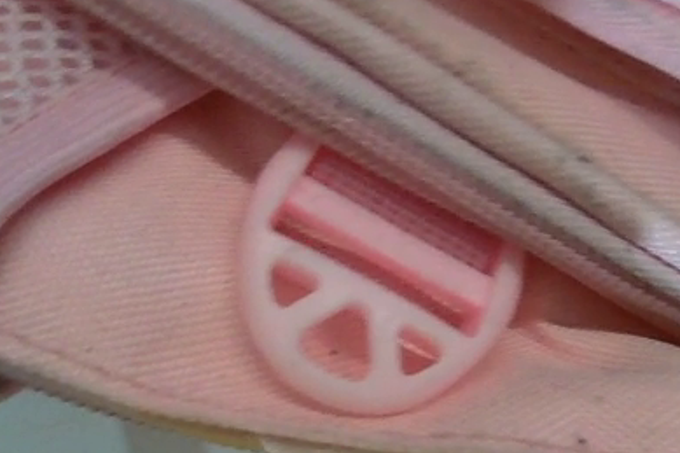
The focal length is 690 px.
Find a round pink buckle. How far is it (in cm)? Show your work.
Position in the image: (378, 308)
Endpoints: (239, 234), (479, 359)
Size in pixels = sqrt((479 - 239)^2 + (359 - 234)^2) = 271 px
True size: about 3.0 cm
Distance from the camera = focal length * true size / size in pixels = 690 * 3.0 / 271 = 7.6 cm
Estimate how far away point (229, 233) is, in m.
0.077
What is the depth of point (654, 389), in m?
0.076
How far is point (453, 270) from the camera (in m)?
0.078
